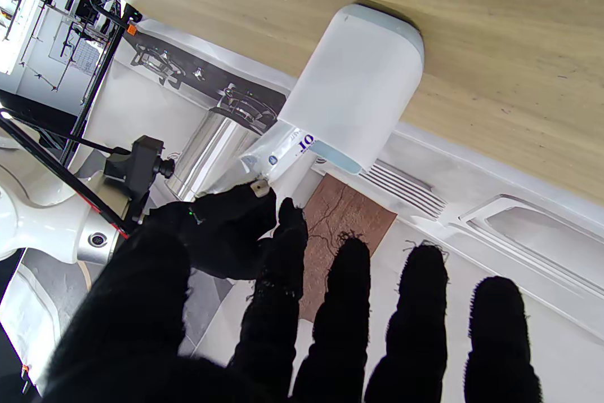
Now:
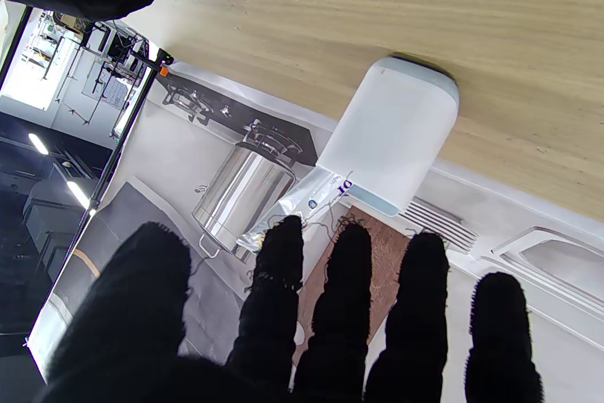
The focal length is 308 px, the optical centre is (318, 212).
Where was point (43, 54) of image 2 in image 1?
[3, 11]
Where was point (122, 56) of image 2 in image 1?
[92, 16]
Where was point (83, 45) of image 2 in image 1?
[47, 3]
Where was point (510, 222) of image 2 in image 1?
[478, 189]
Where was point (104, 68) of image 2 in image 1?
[72, 29]
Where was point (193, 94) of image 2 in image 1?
[163, 55]
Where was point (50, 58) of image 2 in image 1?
[11, 16]
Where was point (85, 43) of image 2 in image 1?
[50, 0]
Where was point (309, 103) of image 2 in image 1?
[283, 65]
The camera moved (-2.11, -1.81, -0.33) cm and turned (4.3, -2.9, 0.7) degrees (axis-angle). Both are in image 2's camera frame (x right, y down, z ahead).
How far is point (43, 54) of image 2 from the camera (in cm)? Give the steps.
Match in image 1: (3, 11)
Lens distortion: too large to triangulate
Depth by eye ≈ 400.7 cm
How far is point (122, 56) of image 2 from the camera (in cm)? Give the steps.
Match in image 1: (92, 16)
Lens distortion: small
Without the rotation = (92, 16) rotated by (-4.3, 2.9, -0.7) degrees = (122, 55)
Shift in y = 55 - 56 = -1 px, too small to triangulate
Depth by eye ≈ 433.2 cm
